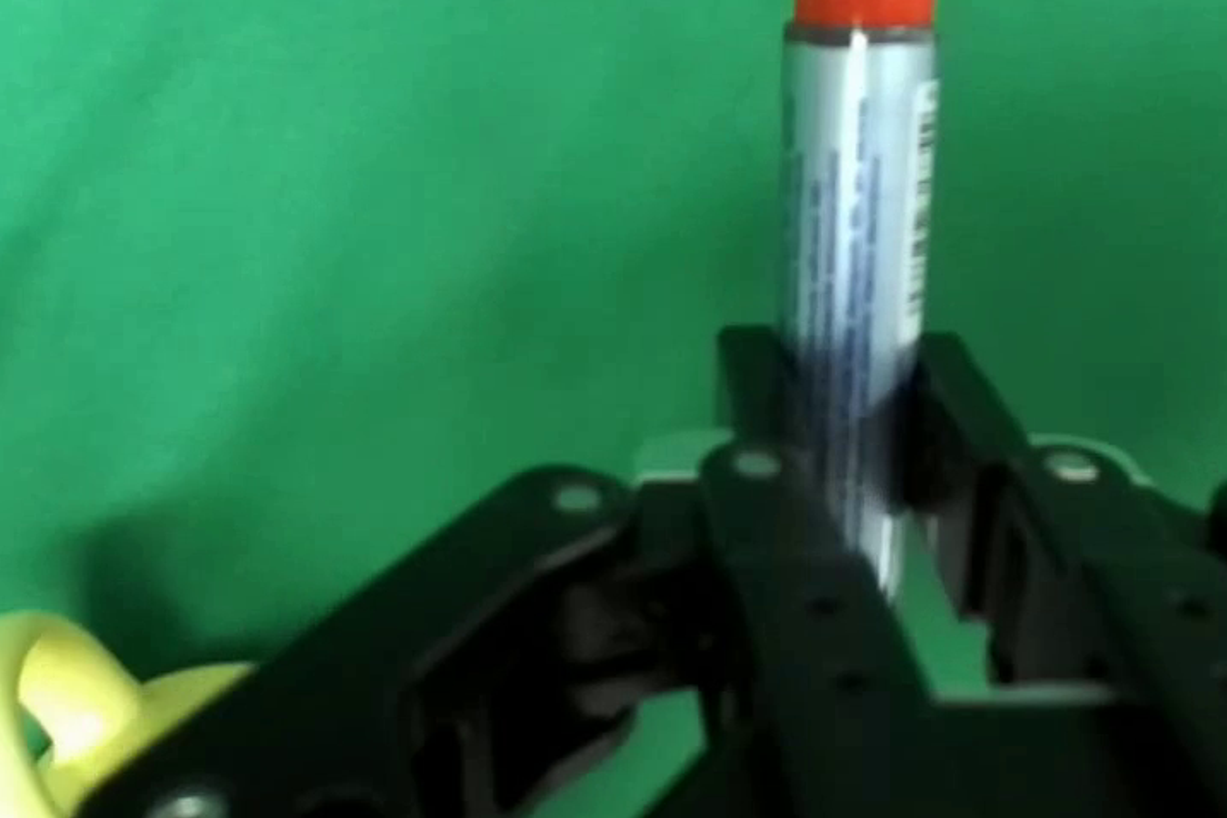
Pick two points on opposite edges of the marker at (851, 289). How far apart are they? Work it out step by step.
Actual size ~ 1.7 cm
Endpoints: (789, 289), (924, 289)
Apparent size = 924 - 789 = 135 px
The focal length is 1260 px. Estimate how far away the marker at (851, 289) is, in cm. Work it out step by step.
Depth = focal length * actual size / apparent size = 1260 * 1.7 / 135 = 15.9 cm
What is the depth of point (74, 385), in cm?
22.8
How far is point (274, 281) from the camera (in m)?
0.23
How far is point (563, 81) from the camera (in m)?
0.24
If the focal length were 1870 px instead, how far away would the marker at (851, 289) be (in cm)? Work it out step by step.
Depth = focal length * actual size / apparent size = 1870 * 1.7 / 135 = 23.5 cm
